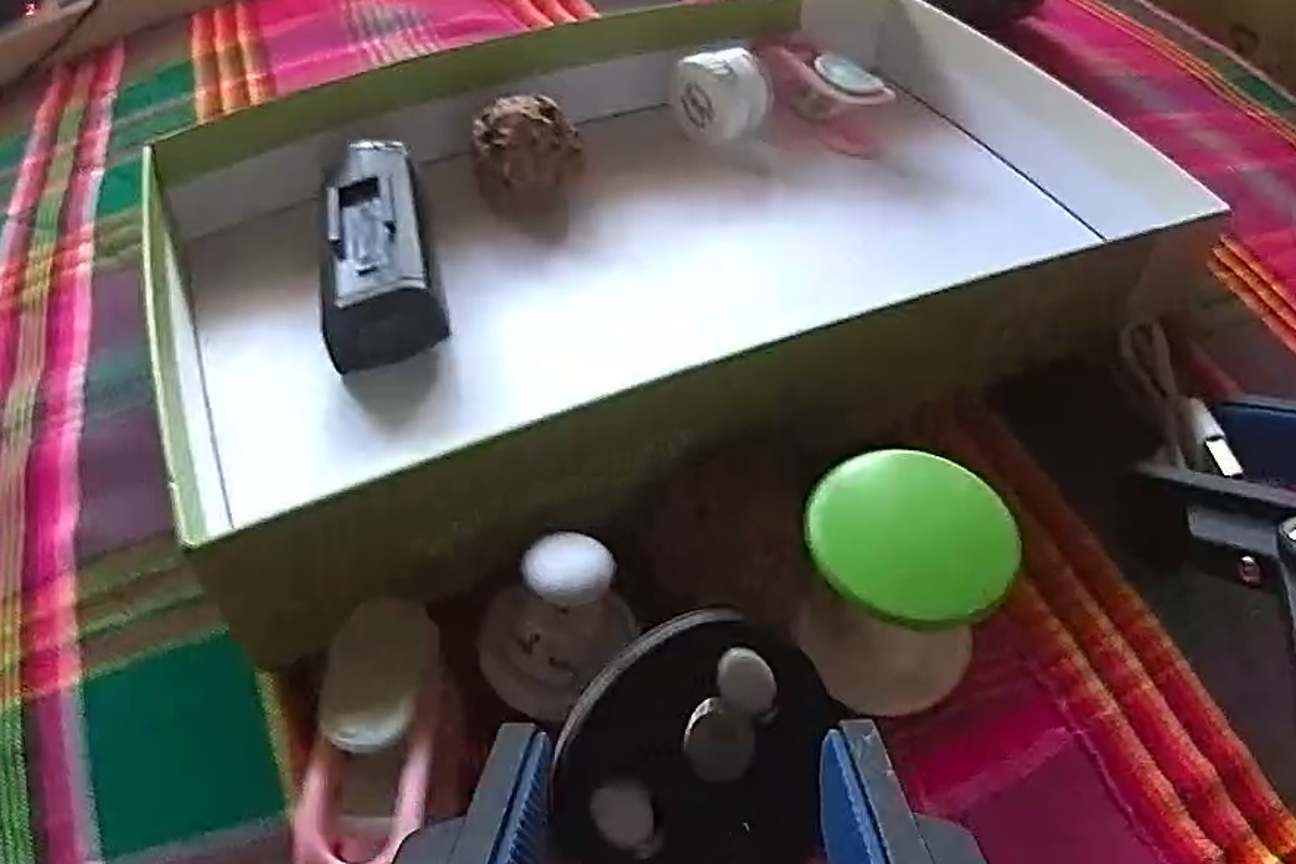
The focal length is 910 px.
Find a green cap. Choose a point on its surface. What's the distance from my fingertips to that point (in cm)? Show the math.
Where the fingertips would meet: pixel (681, 752), depth ≈ 13.1 cm
Green cap: pixel (907, 536), depth ≈ 13.3 cm
Ahead = object depth − fingertip depth = 13.3 − 13.1 = 0.2 cm
Right of the fingertips ≈ 3.4 cm
Down from the fingertips ≈ -3.2 cm
Distance = √(ahead² + right² + down²) = √(0.2² + 3.4² + (-3.2)²) = 4.7 cm
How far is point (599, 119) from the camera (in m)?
0.252
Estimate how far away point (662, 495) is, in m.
0.153
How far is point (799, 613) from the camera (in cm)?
15.0
